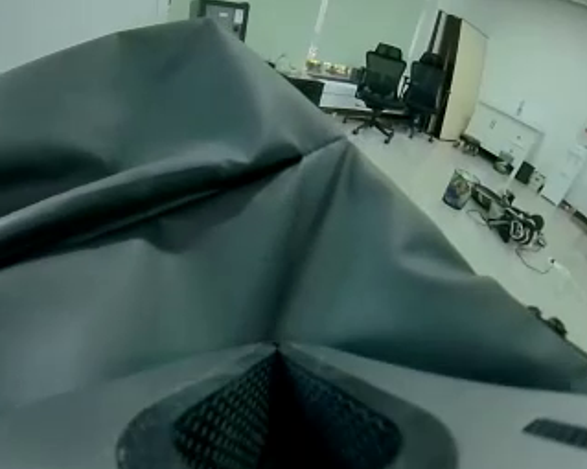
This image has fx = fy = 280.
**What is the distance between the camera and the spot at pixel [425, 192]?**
Approx. 2405 millimeters.

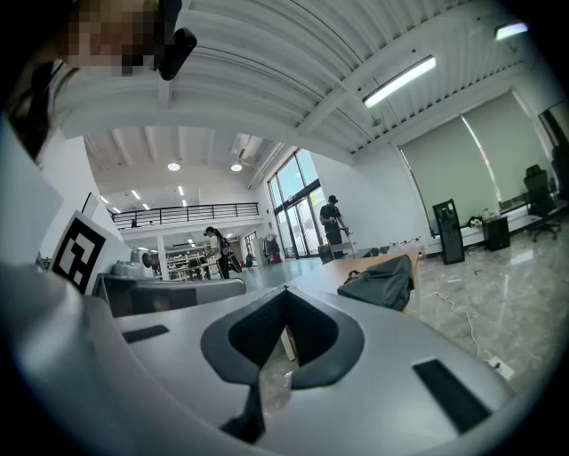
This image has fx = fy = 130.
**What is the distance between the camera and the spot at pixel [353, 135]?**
Approx. 2569 millimeters.

